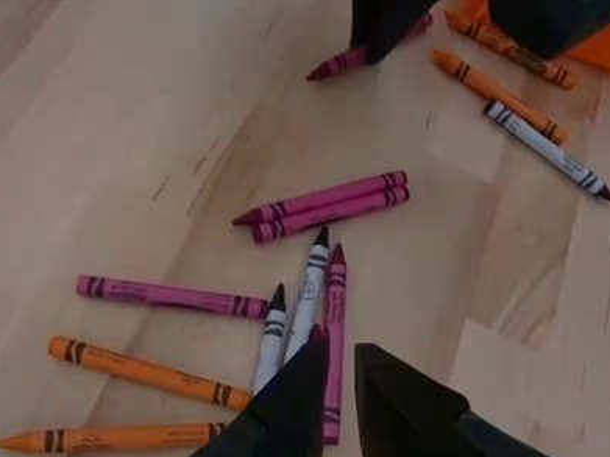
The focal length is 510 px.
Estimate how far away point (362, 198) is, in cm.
24.8
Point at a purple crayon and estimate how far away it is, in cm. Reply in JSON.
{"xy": [270, 231], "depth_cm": 23.3}
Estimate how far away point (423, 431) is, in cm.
6.7
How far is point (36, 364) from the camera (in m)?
0.20
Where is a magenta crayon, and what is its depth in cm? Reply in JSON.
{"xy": [100, 287], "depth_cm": 21.1}
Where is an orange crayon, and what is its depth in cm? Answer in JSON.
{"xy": [450, 63], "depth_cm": 28.9}
